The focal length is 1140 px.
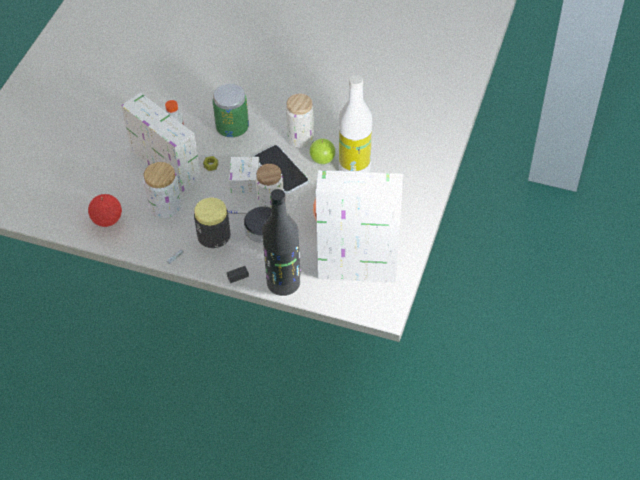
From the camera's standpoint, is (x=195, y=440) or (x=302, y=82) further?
(x=195, y=440)

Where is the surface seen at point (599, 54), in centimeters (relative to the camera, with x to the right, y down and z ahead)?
(82.8, -54.9, 338.1)

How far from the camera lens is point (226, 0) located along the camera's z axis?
3.126m

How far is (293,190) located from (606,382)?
4.200ft

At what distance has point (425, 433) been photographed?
3309 millimetres

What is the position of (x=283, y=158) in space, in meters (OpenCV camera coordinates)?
(-0.088, -0.197, 2.754)

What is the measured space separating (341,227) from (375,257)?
4.83 inches

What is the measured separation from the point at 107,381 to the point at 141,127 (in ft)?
3.487

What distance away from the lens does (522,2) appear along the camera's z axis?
446.3cm

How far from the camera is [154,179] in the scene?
257.0cm

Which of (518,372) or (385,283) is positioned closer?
(385,283)

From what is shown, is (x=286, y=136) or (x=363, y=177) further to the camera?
(x=286, y=136)

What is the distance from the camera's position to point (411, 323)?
354.5 cm

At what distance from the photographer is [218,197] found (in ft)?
8.833

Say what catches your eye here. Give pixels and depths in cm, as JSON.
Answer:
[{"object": "jar", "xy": [212, 223], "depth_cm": 252.7}]

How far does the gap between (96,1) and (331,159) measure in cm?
88.7

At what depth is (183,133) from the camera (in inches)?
102.55

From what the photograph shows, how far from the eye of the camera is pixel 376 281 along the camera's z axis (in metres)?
2.533
